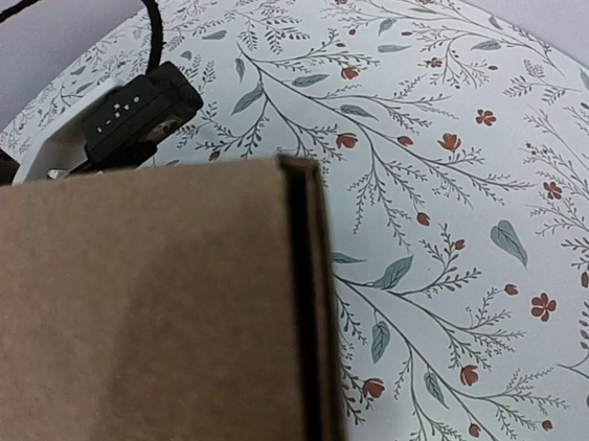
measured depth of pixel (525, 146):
215mm
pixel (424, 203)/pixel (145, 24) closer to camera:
Pixel (424, 203)
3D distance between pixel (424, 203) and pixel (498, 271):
63mm
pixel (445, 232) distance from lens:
204mm
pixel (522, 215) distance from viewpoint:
195mm
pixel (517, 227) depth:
193mm
